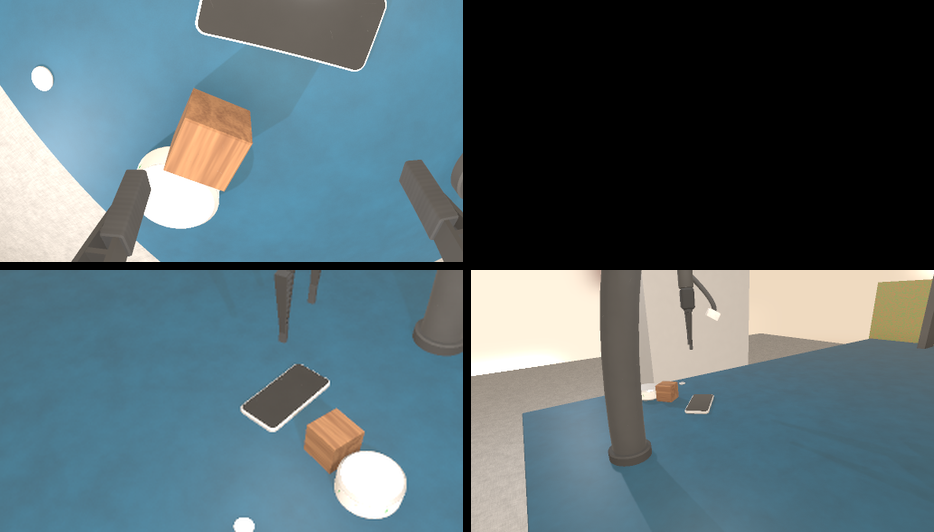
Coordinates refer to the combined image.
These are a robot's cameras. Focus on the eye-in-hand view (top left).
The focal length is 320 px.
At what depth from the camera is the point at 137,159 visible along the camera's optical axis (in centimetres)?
30.9

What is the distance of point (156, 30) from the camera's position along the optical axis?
9.47 inches

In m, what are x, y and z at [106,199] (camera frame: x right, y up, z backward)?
(-0.144, -0.079, -0.342)

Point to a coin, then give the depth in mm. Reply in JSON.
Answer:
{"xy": [42, 78], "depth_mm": 261}

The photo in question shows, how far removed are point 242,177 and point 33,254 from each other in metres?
1.855

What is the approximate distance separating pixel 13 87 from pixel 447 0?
1.373ft

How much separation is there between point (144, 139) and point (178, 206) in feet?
0.231

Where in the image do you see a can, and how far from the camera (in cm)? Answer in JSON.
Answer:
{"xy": [176, 195], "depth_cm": 28.6}

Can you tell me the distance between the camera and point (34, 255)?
5.155 ft

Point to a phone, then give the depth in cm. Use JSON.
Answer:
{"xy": [288, 9], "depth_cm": 22.2}

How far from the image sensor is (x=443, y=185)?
332 millimetres

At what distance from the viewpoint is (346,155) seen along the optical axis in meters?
0.304

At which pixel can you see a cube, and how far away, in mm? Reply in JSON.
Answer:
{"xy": [210, 141], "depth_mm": 232}

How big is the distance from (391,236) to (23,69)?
1.560ft

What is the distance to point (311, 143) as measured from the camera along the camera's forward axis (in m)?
0.296

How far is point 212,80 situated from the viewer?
0.263 metres

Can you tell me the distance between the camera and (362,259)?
0.405 meters

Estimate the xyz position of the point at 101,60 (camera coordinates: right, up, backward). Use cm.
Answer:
(-11.2, 5.9, -25.4)
